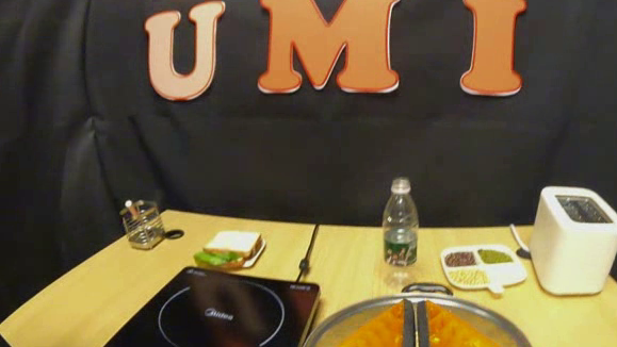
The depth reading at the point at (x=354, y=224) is 96 cm.
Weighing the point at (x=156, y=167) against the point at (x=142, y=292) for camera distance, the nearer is the point at (x=142, y=292).
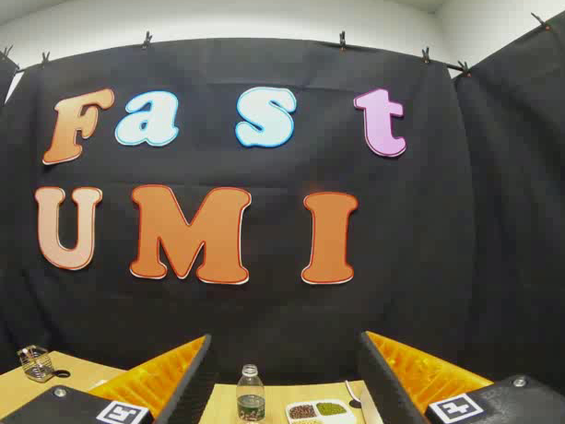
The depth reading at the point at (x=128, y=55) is 95 cm.
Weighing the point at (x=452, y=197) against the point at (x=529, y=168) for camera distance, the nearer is the point at (x=529, y=168).
